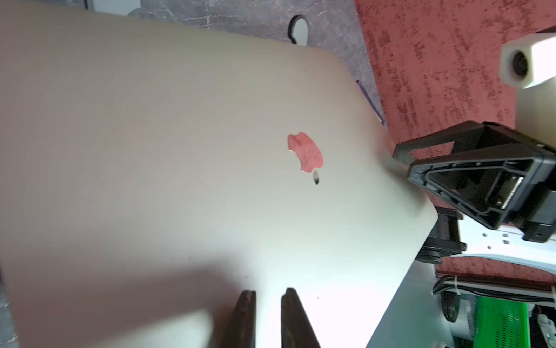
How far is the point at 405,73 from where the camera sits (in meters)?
0.69

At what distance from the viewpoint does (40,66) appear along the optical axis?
91 millimetres

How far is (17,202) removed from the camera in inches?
2.85

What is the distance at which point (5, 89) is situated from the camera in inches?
3.19

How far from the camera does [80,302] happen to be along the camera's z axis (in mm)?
74

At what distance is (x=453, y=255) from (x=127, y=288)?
48.0 centimetres

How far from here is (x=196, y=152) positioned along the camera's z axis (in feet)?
0.38

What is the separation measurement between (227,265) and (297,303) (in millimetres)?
36

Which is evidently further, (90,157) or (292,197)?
(292,197)

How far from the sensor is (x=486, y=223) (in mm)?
203

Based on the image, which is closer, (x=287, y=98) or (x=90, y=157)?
(x=90, y=157)

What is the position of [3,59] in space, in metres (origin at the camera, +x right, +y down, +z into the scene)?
(-0.106, -0.041, 0.085)

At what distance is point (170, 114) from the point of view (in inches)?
4.56

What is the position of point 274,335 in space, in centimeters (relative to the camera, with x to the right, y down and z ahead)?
(-0.2, 6.5, 10.5)

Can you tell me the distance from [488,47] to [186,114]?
739 millimetres

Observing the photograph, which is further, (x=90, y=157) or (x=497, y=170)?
(x=497, y=170)

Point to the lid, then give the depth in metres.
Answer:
[153,140], 0.105 metres

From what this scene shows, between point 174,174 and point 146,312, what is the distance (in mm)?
51
